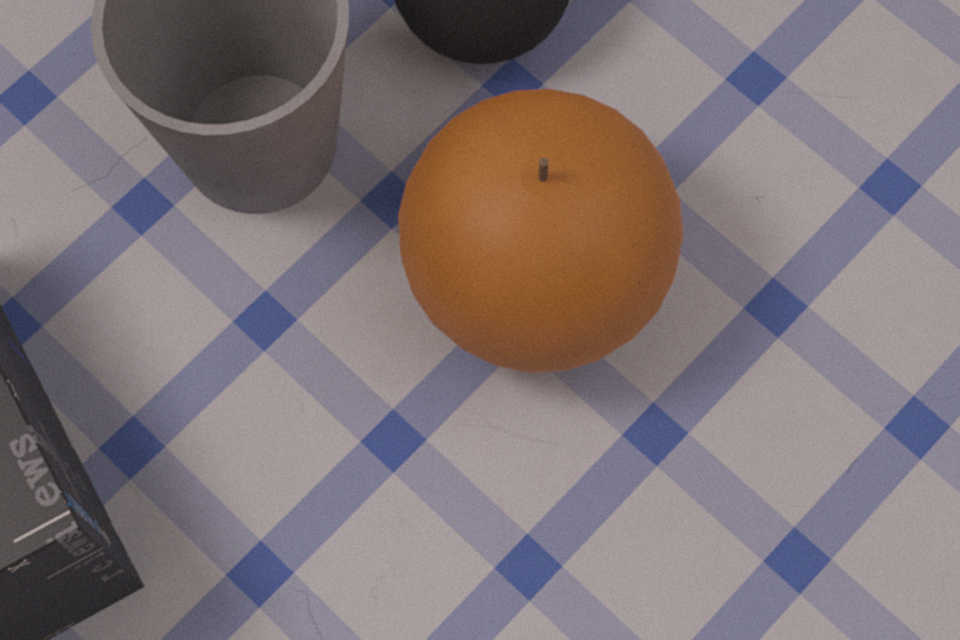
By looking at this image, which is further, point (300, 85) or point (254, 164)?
point (300, 85)

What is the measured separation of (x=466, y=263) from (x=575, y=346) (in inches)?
1.51

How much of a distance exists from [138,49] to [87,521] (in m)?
0.140

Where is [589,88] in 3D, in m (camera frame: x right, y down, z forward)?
(0.035, -0.073, 0.542)

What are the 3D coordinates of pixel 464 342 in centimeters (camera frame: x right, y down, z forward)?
(-0.4, 0.6, 47.4)

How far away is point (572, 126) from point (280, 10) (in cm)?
10.5

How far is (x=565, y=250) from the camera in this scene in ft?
1.472

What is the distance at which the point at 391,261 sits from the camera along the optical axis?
20.62 inches

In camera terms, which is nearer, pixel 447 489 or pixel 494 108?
pixel 494 108

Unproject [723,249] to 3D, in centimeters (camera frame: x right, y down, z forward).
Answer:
(7.5, -2.2, 52.4)

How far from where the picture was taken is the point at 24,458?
0.423 meters

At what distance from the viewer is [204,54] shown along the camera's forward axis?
523mm

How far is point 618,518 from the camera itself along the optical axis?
0.496 meters

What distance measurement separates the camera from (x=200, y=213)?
20.86 inches

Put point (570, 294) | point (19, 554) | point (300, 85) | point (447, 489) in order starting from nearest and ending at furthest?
point (19, 554), point (570, 294), point (447, 489), point (300, 85)

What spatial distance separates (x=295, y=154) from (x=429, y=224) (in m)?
0.052

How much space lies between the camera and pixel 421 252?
1.525ft

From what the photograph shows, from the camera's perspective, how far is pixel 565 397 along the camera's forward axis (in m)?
0.509

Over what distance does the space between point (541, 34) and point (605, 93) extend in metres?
0.035

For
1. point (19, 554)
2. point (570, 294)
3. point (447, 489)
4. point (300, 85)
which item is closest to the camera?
point (19, 554)

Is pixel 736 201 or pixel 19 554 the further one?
pixel 736 201

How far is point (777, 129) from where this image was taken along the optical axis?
537 millimetres

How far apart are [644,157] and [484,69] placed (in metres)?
0.098
